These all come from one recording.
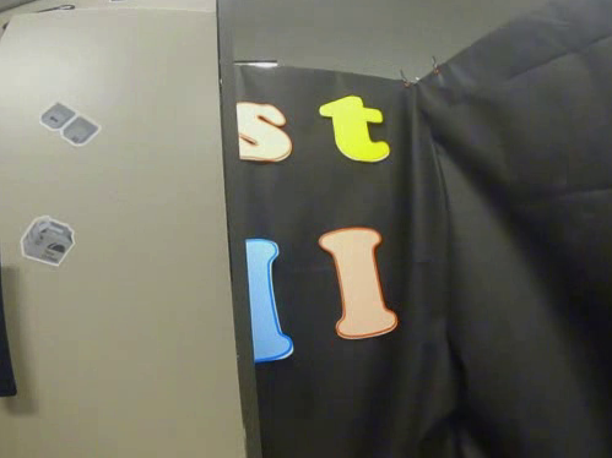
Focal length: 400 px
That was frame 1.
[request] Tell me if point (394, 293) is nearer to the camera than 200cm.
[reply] Yes.
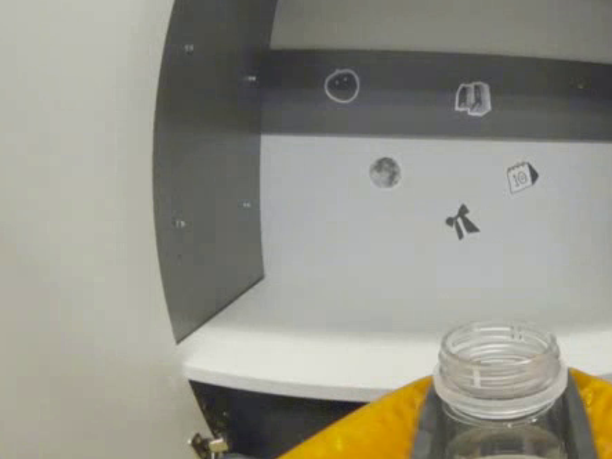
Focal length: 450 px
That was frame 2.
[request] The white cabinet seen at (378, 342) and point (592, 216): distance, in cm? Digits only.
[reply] 35.7
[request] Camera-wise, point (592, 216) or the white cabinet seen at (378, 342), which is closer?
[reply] white cabinet seen at (378, 342)
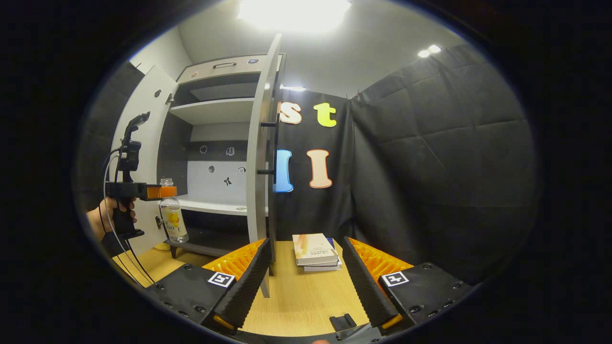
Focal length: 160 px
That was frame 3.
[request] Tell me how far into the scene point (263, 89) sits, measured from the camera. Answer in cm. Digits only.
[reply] 24.1
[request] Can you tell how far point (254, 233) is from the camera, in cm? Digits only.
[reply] 23.8
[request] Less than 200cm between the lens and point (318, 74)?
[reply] Yes.
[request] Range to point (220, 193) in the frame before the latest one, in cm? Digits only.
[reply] 46.2
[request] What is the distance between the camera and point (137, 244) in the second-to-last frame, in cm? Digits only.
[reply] 29.2
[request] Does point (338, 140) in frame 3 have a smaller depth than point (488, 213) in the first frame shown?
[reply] No.
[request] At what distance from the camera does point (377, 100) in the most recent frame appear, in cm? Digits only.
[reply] 92.8
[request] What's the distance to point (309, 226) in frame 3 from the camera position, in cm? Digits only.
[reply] 107.8
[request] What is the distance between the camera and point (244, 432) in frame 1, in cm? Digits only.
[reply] 33.8
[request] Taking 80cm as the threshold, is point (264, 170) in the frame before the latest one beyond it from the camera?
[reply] No.
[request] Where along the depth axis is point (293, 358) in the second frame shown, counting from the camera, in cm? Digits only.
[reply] 36.4
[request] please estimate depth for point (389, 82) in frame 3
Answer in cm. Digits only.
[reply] 77.7
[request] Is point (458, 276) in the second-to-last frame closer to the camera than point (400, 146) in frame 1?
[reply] Yes.
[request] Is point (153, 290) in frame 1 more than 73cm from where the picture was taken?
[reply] No.
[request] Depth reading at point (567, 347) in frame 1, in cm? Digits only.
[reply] 67.8
